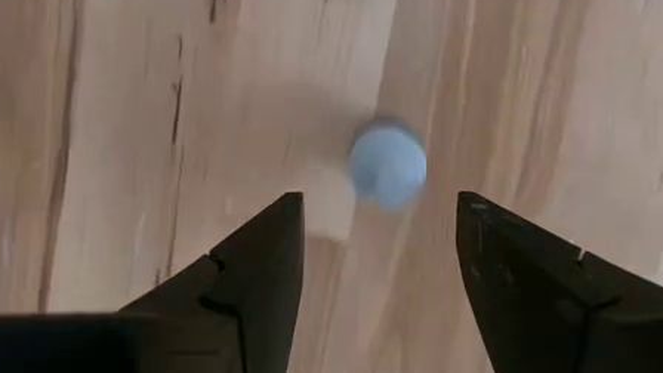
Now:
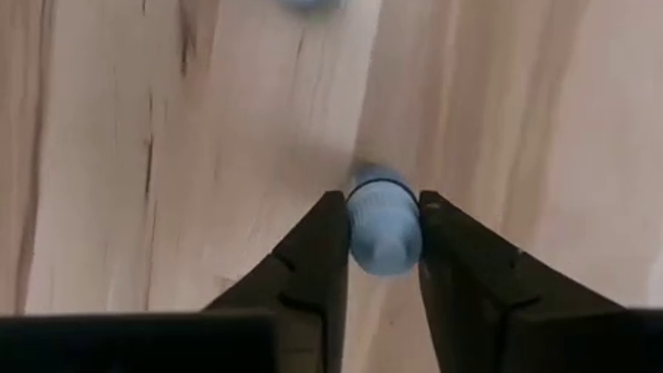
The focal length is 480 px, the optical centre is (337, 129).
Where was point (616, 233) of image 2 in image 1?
[634, 184]
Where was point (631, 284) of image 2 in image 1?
[647, 235]
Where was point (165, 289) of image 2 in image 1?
[190, 230]
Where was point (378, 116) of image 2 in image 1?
[401, 64]
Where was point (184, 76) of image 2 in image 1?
[213, 22]
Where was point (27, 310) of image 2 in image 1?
[58, 247]
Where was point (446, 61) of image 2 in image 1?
[469, 11]
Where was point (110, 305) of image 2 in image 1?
[137, 245]
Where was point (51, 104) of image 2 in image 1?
[84, 48]
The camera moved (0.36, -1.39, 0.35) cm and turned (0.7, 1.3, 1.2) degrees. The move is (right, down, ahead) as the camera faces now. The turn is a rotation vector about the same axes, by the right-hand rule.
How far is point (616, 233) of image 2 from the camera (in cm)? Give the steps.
Match in image 1: (634, 184)
Lens distortion: small
Without the rotation = (634, 184) rotated by (-0.7, -1.3, -1.2) degrees = (621, 183)
Parallax in y = 183 - 233 = -50 px
Pixels from centre = 183 - 129 = 54 px
Depth = (focal length * move down - pixels from centre * move ahead) / parallax = (480 * (-1.39) - 54 * 0.35) / (-50) = (-667.2 - 18.9) / (-50) = -686.1 / (-50) = 13.7 cm
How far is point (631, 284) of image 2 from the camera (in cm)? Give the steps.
Match in image 1: (647, 235)
Lens distortion: small
Without the rotation = (647, 235) rotated by (-0.7, -1.3, -1.2) degrees = (635, 233)
Parallax in y = 233 - 284 = -51 px
Pixels from centre = 233 - 129 = 104 px
Depth = (focal length * move down - pixels from centre * move ahead) / parallax = (480 * (-1.39) - 104 * 0.35) / (-51) = (-667.2 - 36.4) / (-51) = -703.6 / (-51) = 13.8 cm
